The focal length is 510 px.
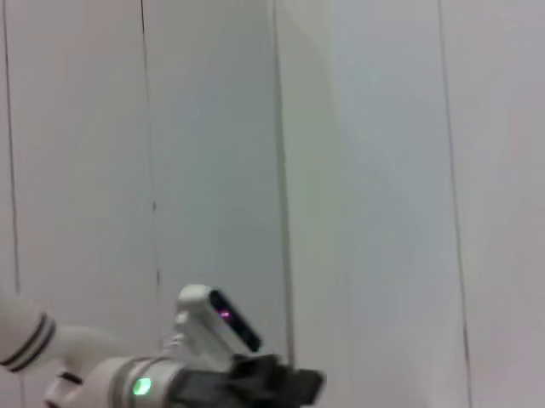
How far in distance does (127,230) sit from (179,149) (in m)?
0.269

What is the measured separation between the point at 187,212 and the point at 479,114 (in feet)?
3.165

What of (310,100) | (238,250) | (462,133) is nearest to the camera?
(462,133)

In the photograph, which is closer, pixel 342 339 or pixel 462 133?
pixel 462 133

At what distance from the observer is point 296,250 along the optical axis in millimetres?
1407

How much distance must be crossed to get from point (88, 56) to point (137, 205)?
430mm

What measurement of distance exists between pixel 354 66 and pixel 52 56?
0.905m

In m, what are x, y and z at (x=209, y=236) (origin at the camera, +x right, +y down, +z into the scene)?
(-0.196, 0.088, 1.459)

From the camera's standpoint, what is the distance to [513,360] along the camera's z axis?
626 mm

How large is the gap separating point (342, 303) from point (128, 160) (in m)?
0.729

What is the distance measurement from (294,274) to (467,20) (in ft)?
3.031

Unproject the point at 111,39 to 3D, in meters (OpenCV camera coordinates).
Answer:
(-0.460, -0.461, 1.438)

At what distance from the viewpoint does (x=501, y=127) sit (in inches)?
23.99

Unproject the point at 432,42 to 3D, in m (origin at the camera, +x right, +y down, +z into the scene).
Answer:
(0.212, -0.224, 0.715)

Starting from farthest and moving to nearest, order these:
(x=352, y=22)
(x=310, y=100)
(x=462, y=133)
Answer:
(x=310, y=100)
(x=352, y=22)
(x=462, y=133)

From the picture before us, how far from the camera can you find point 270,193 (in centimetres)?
148.2

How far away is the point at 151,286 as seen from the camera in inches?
56.59

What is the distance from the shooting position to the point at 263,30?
58.34 inches

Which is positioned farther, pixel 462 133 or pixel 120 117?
pixel 120 117

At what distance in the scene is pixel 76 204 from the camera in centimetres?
142.0

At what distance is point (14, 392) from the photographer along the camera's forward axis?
138.8 cm

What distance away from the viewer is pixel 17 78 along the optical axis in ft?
4.616
